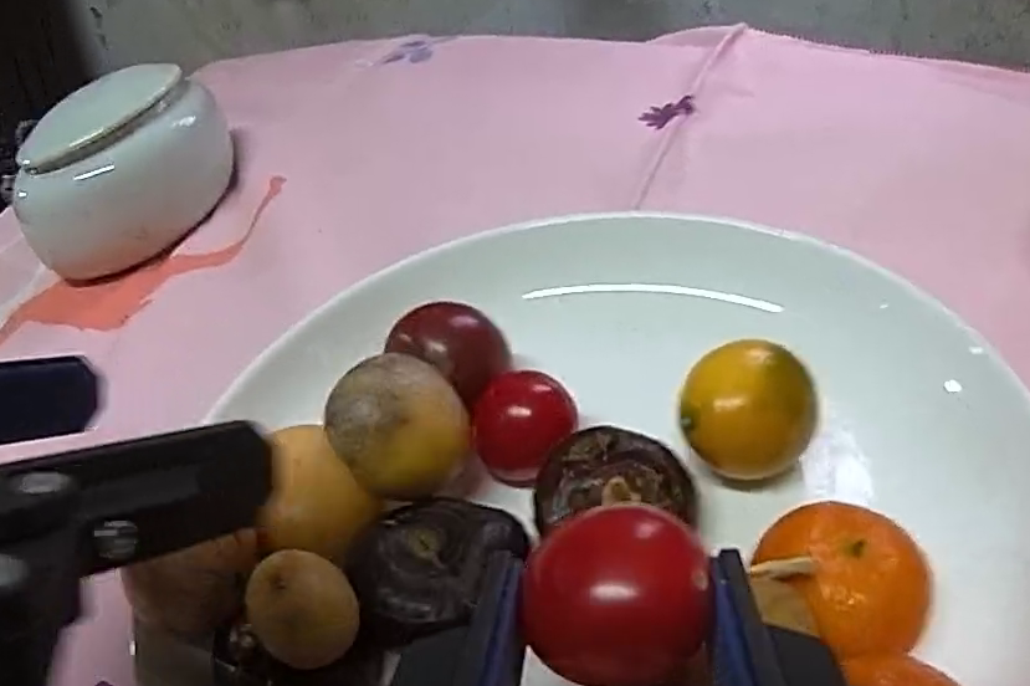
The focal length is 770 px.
Prompt: To give the white lidded jar more sideways clearance from the red tomato located at <616, 613>, which way should the white lidded jar be slid in the image, left or right?
1: right
2: left
Response: 2

Prompt: First claim: the round yellow-brown fruit located at <396, 424> is not nearer the camera than the red tomato located at <616, 613>. Second claim: the red tomato located at <616, 613> is not nearer the camera than the round yellow-brown fruit located at <396, 424>. Which is accurate, the second claim or the first claim?
1: the first claim
2: the second claim
Response: 1

Prompt: If you walked around to the far side and faced the camera, would the red tomato located at <616, 613> be on your right or left relative to the white lidded jar?
1: left
2: right
Response: 1

Prompt: Considering only the round yellow-brown fruit located at <396, 424> and the red tomato located at <616, 613>, is the round yellow-brown fruit located at <396, 424> in the foreground or the background?
1: the foreground
2: the background
Response: 2

Prompt: With y measured upward from the image's bottom edge, is the y of the white lidded jar greater than the y of the round yellow-brown fruit located at <396, 424>?
1: yes
2: no
Response: 1

Prompt: Trimming the picture strip by strip from its top, does the red tomato located at <616, 613> survive longer than the white lidded jar?
1: no
2: yes
Response: 2

